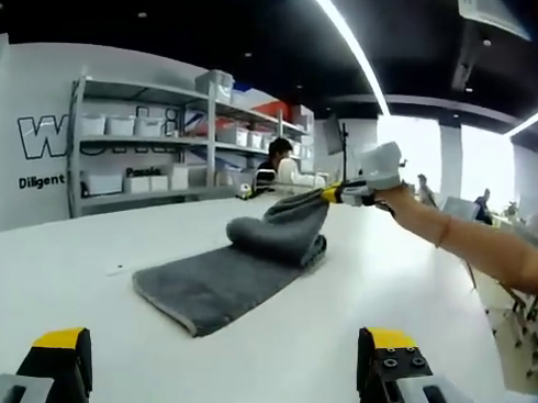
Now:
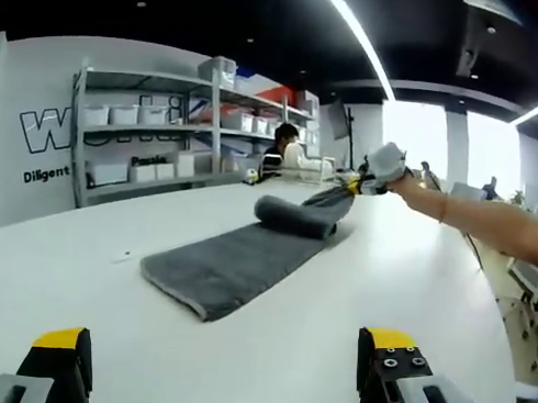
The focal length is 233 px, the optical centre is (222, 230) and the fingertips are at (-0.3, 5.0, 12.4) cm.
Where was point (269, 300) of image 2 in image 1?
[260, 316]
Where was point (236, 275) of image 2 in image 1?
[227, 291]
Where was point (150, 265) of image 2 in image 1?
[142, 279]
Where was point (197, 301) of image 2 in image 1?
[187, 317]
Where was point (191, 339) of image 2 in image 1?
[183, 353]
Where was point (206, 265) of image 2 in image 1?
[198, 280]
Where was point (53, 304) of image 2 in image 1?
[47, 312]
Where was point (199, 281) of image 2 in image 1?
[190, 297]
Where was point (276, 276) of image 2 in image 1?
[266, 292]
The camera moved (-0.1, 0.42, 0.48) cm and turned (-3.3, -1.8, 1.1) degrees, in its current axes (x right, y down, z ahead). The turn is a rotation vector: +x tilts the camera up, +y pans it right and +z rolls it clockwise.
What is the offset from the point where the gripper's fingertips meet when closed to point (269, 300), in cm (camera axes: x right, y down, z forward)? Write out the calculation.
In image 1: (260, 316)
Lens distortion: small
With the camera's turn undone = (260, 316) rotated by (3.3, 1.8, -1.1) degrees = (268, 301)
Shift in x = 268 - 269 = -1 px, too small to triangulate
Depth: about 25.8 cm
Right of the camera: about 5.4 cm
Down from the camera: about 8.1 cm
From the fingertips = (right, down, depth) - fingertips = (5.4, 8.1, 25.8) - (-0.3, 5.0, 12.4) = (5.7, 3.1, 13.4) cm
Between the fingers? no
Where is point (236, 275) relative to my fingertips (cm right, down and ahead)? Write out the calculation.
In image 1: (227, 291)
Lens distortion: small
With the camera's turn undone = (227, 291) rotated by (3.3, 1.8, -1.1) degrees = (235, 277)
Shift in y = 277 - 275 = 2 px, too small to triangulate
Depth: about 30.0 cm
Right of the camera = (x - centre x) * depth / focal length = (236 - 222) * 30.0 / 233 = 1.8 cm
Down from the camera = (y - centre y) * depth / focal length = (275 - 230) * 30.0 / 233 = 5.8 cm
From the fingertips = (right, down, depth) - fingertips = (1.8, 5.8, 30.0) - (-0.3, 5.0, 12.4) = (2.1, 0.8, 17.6) cm
Between the fingers? no
